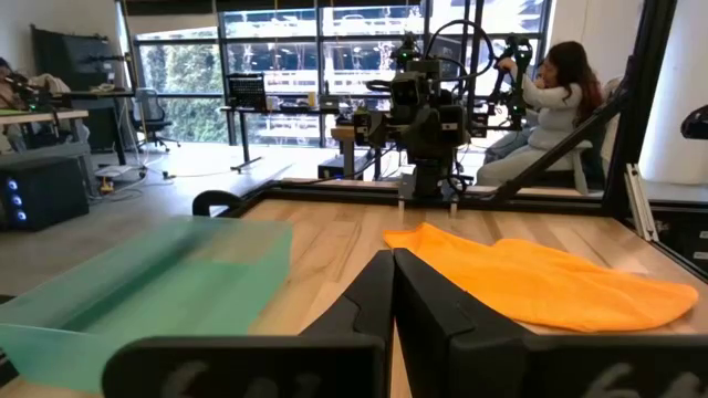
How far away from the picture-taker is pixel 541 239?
23.93 inches

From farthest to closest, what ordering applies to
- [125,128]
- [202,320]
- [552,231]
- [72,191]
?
[125,128] → [72,191] → [552,231] → [202,320]

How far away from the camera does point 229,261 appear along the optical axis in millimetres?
521

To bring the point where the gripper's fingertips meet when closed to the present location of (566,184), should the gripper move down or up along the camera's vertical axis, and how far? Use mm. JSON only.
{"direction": "up", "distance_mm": 131}

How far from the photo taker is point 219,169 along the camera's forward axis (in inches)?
163.06

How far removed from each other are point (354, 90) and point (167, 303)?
4002 millimetres

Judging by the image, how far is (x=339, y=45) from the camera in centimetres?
406.6

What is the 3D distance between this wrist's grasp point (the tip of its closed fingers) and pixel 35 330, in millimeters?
330

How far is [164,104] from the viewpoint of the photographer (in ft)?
15.266

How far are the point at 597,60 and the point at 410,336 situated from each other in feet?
14.743

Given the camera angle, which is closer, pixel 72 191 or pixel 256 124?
pixel 72 191

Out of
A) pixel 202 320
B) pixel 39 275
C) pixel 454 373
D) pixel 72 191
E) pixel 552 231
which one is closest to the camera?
pixel 454 373

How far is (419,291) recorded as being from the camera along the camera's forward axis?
7.6 centimetres

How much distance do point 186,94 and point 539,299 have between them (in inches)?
197.08

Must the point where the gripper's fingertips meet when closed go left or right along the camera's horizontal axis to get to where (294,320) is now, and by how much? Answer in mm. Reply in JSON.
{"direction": "left", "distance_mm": 81}

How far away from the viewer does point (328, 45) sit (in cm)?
408.6

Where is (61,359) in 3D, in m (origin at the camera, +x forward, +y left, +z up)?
(0.295, 0.246, -0.130)

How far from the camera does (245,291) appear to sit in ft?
1.234

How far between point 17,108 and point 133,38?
5.433 feet

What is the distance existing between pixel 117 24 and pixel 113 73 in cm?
66.2

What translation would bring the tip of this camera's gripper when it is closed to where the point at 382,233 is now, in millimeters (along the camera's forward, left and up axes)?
(526, -34, -35)

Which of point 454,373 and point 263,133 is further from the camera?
point 263,133

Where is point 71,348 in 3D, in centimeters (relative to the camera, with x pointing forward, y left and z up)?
(28.7, 23.2, -11.8)

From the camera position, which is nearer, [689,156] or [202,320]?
[202,320]

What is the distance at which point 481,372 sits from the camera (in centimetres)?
4.7

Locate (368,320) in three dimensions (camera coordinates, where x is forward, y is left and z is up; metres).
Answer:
(0.063, -0.002, -0.021)

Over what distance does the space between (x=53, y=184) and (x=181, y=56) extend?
227.9cm
